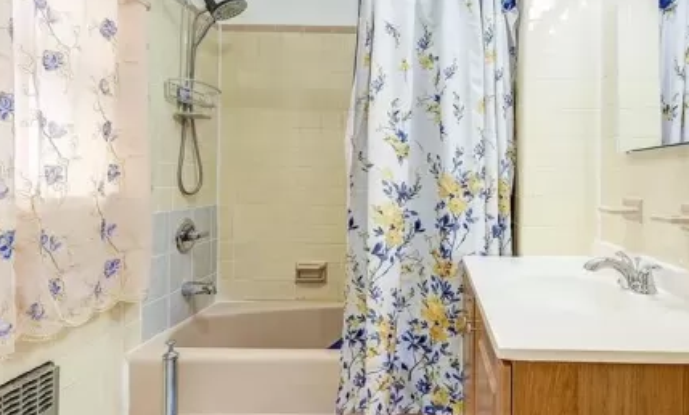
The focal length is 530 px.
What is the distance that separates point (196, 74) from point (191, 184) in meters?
0.54

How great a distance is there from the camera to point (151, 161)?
239cm

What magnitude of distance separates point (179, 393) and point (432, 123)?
4.58 ft

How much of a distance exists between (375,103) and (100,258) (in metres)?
1.01

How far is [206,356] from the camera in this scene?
7.02 feet

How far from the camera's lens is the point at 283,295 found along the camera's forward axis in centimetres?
304

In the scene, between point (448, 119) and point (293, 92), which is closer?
point (448, 119)

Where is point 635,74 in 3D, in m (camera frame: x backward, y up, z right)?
(-1.52, 0.41, 0.90)

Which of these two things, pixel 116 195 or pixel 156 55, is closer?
pixel 116 195

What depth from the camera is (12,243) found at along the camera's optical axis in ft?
4.66

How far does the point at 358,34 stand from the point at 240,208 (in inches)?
55.2

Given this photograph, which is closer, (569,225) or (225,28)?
(569,225)

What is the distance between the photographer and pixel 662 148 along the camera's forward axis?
1318 mm

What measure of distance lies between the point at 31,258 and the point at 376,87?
1.13 m

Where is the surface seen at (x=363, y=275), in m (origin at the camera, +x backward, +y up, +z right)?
(-1.99, -0.25, 0.08)

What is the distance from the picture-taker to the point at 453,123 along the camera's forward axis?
187 centimetres

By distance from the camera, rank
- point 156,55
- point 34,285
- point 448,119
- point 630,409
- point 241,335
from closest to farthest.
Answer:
point 630,409
point 34,285
point 448,119
point 156,55
point 241,335

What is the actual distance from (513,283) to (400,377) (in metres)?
0.73

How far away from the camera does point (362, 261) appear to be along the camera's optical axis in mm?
1992

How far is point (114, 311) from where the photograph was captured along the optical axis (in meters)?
2.13

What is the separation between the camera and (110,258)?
6.15 feet

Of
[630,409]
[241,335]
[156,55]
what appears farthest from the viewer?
[241,335]

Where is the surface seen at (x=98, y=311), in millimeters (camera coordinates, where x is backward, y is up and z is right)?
(-1887, -334, -772)
